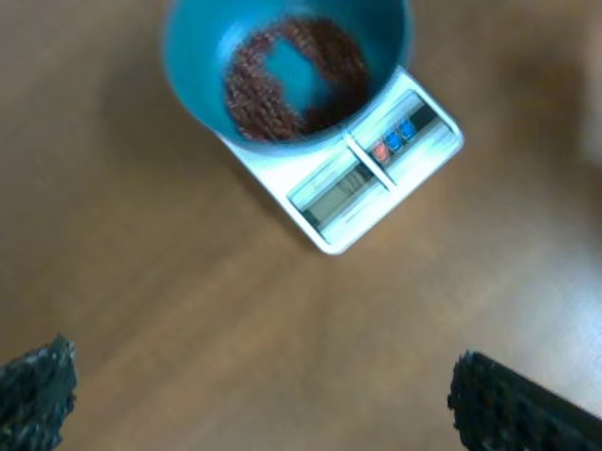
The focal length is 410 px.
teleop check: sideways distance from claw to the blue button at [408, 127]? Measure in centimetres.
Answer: Right: 11.4 centimetres
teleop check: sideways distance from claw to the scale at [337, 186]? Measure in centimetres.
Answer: Right: 5.5 centimetres
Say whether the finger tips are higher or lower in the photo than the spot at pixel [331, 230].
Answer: Lower
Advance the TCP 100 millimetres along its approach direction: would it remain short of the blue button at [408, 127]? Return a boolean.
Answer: True
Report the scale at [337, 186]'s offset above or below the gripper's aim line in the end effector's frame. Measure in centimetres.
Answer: Down: 4.5 centimetres
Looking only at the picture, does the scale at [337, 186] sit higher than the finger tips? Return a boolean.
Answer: True
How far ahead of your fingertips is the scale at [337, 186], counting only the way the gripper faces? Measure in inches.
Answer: 9.6 inches
